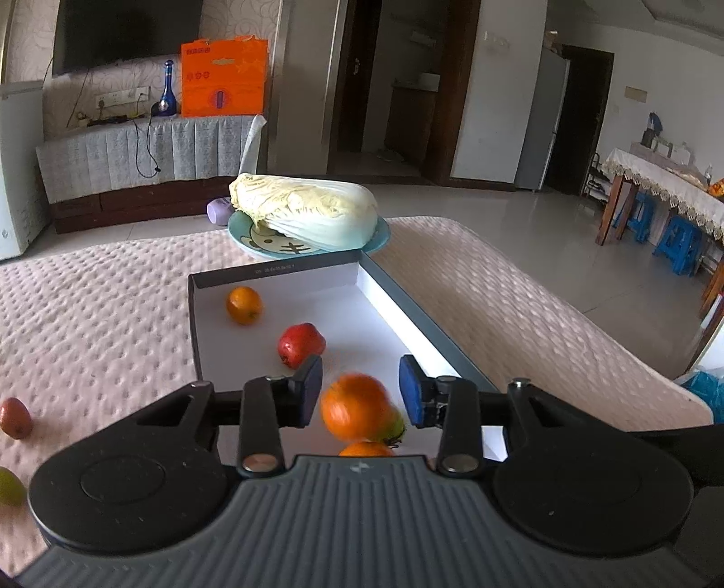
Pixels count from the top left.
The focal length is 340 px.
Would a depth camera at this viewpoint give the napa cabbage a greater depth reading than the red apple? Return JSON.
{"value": "yes"}
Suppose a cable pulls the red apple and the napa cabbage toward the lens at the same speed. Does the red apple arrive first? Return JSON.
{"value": "yes"}
